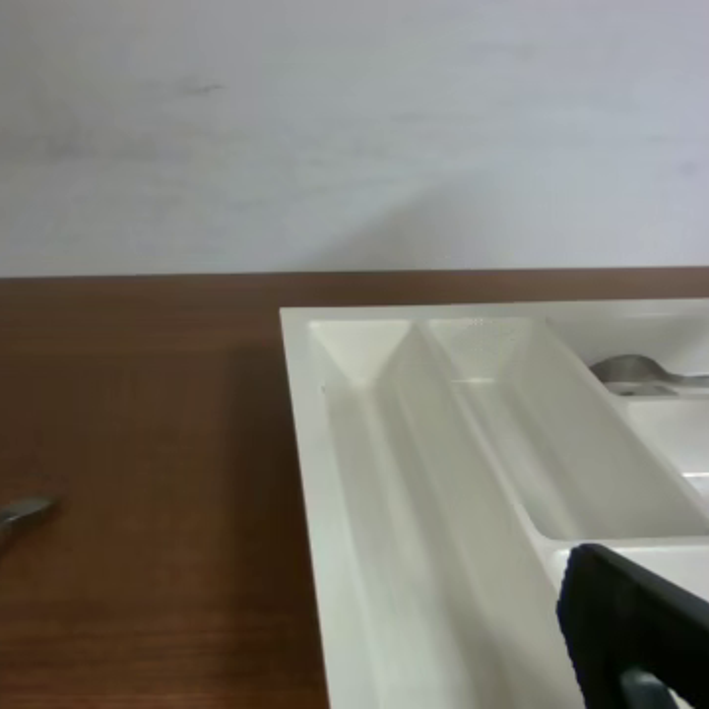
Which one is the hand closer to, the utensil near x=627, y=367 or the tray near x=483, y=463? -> tray
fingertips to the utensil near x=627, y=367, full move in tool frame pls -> right 25.1 cm; down 12.8 cm; forward 32.0 cm
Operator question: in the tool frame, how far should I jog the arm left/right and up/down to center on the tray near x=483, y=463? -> right 10.6 cm; down 11.0 cm
